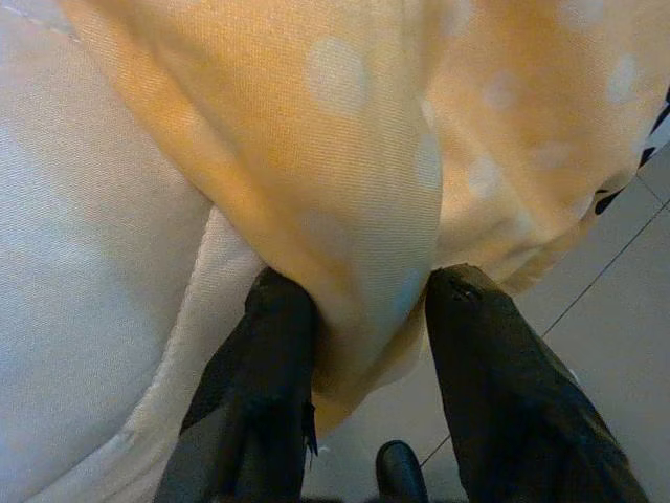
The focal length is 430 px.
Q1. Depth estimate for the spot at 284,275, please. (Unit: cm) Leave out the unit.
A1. 8.4

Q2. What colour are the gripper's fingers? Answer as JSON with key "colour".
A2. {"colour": "black"}

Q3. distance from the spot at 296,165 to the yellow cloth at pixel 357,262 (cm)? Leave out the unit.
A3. 2.0

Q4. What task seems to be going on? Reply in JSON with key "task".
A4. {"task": "gripping and handling a piece of cloth"}

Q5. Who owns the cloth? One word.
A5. Unknown

